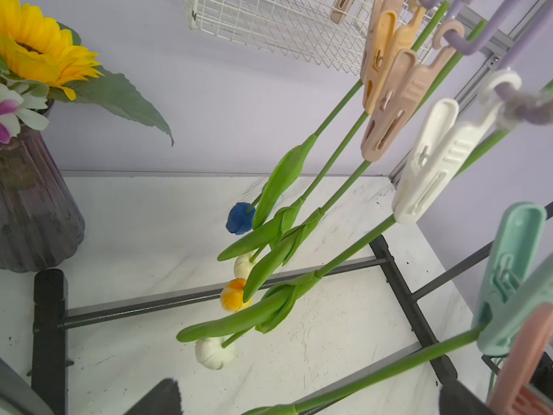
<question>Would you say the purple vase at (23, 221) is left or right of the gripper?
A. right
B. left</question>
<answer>B.</answer>
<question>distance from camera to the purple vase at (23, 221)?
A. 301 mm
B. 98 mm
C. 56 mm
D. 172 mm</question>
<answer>A.</answer>
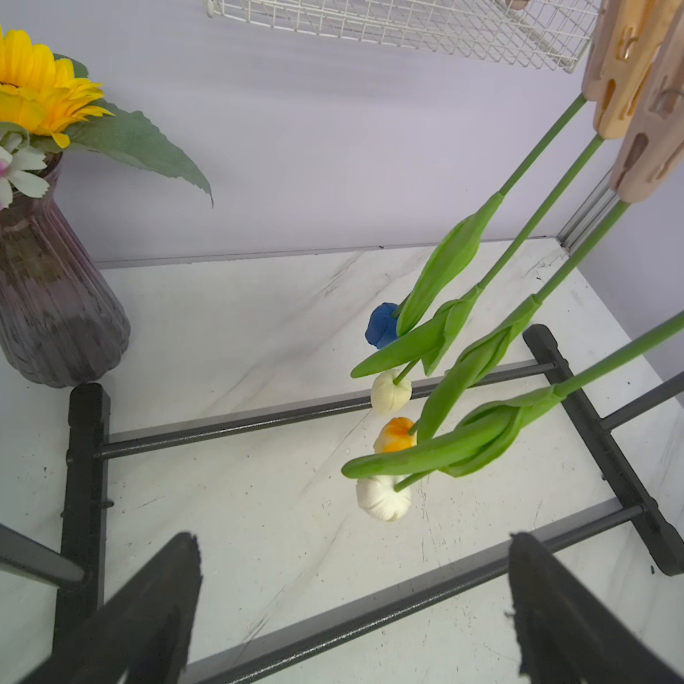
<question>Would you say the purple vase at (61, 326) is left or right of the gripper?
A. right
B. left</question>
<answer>B.</answer>
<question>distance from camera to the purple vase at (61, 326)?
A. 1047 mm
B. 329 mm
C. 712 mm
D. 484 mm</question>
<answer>B.</answer>
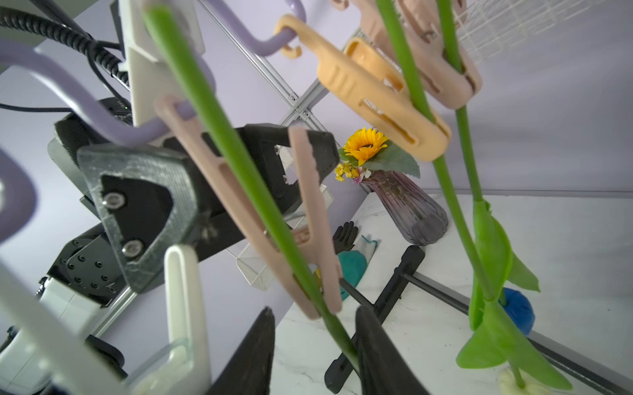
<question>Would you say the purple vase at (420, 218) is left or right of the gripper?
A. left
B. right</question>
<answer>B.</answer>
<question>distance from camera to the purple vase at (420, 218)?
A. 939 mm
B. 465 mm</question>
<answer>B.</answer>
